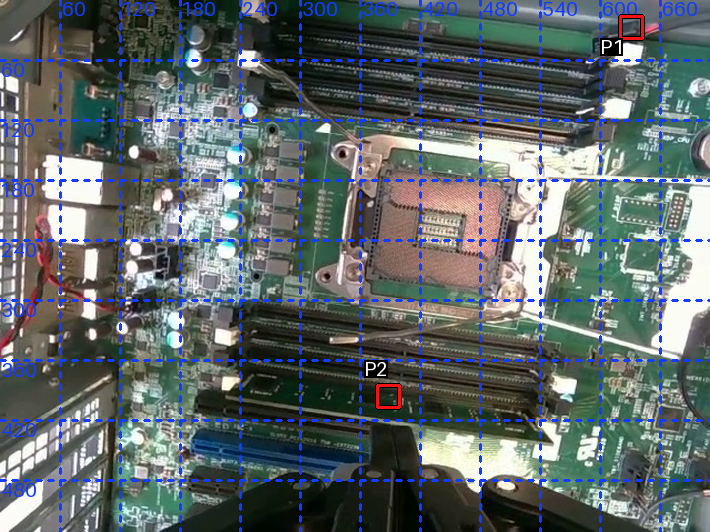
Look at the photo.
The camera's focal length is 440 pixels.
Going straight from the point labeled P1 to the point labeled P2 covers 183 mm.
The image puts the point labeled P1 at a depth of 170 mm.
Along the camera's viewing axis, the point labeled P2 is 202 mm out.
